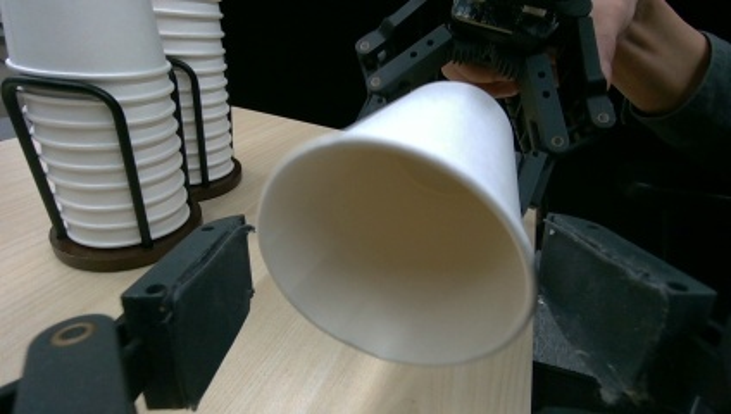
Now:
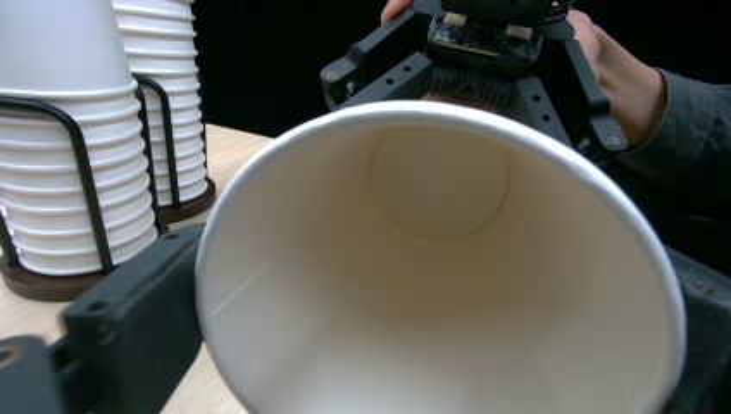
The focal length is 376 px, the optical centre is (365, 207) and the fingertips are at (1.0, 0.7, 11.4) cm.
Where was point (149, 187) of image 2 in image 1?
[181, 166]
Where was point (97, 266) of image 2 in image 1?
[137, 240]
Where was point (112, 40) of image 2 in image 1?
[148, 22]
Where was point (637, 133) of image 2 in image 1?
[670, 97]
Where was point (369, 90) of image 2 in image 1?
[395, 63]
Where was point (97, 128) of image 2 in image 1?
[135, 108]
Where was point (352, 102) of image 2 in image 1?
[381, 74]
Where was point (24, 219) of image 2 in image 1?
[71, 195]
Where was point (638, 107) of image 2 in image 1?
[677, 71]
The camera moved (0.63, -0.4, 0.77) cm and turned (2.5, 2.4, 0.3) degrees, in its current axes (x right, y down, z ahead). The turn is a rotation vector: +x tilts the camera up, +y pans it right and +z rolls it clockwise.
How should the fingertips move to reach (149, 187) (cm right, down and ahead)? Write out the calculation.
Same point in image 1: (181, 166)
Lens distortion: small
Corrected for the turn = (181, 166) rotated by (-2.5, -2.4, -0.3) degrees = (162, 183)
Disparity in x = 162 − 149 = 13 px
Pixels from centre = 162 − 365 = -203 px
Depth = (focal length × move right − pixels from centre × move ahead) / disparity = (376 × 0.63 − (-203) × 0.77) / 13 = (236.88 − (-156.31)) / 13 = 393.19 / 13 = 30.2 cm
Right of the camera ≈ -17.6 cm
Down from the camera ≈ -1.6 cm
Offset = (right, down, depth) − fingertips = (-17.6, -1.6, 30.2) − (1.0, 0.7, 11.4) = (-18.6, -2.3, 18.8) cm
Would closing now pinch that exact spot? no
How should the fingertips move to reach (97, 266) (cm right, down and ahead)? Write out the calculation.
Same point in image 1: (137, 240)
Lens distortion: small
Corrected for the turn = (137, 240) rotated by (-2.5, -2.4, -0.3) degrees = (114, 259)
Disparity in x = 114 − 97 = 17 px
Pixels from centre = 114 − 365 = -251 px
Depth = (focal length × move right − pixels from centre × move ahead) / disparity = (376 × 0.63 − (-251) × 0.77) / 17 = (236.88 − (-193.27)) / 17 = 430.15 / 17 = 25.3 cm
Right of the camera ≈ -18.3 cm
Down from the camera ≈ 4.0 cm
Offset = (right, down, depth) − fingertips = (-18.3, 4.0, 25.3) − (1.0, 0.7, 11.4) = (-19.3, 3.3, 13.9) cm
Would closing now pinch that exact spot? no
